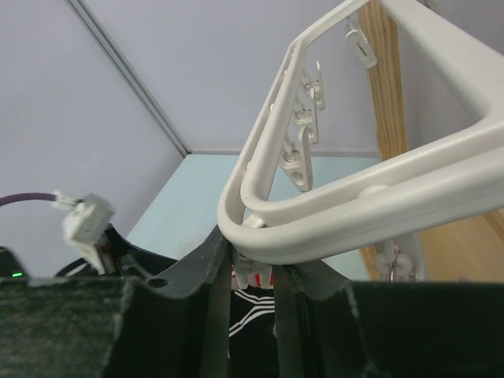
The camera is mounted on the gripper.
The distance separating the small white clip at [256, 268] from the fingertips is 3.3cm.
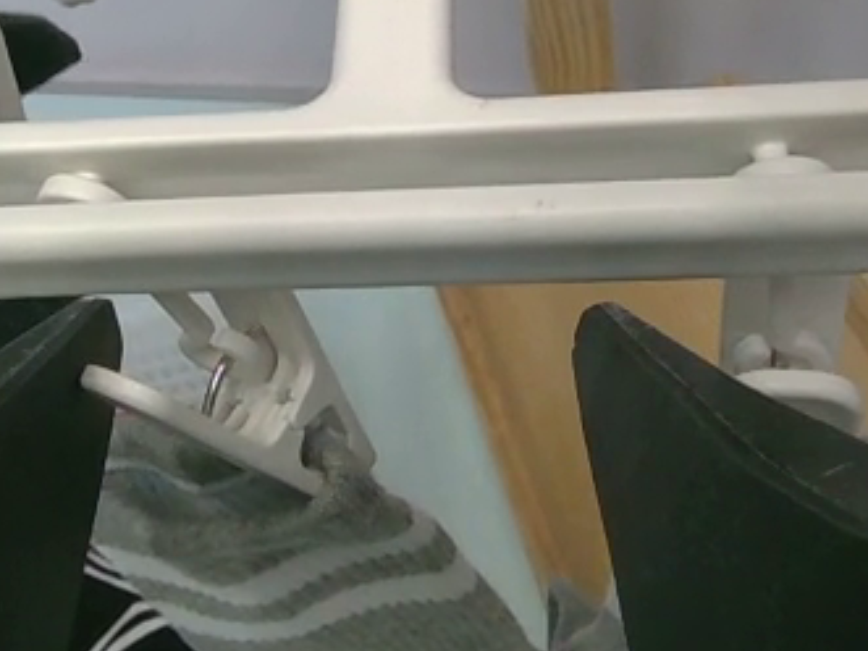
The distance separating the clipped grey sock at [381, 578] from the fingertips is 4.4cm.
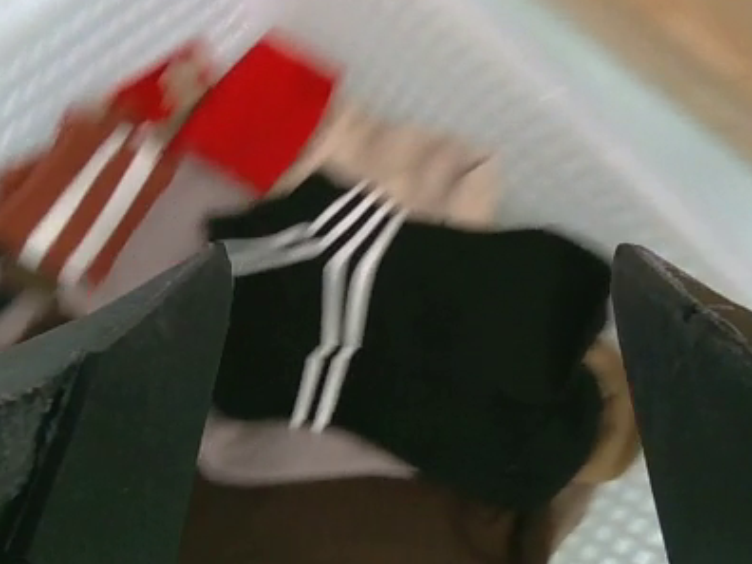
The distance separating the brown sock at [367, 532] from the fingertips is 18.7cm.
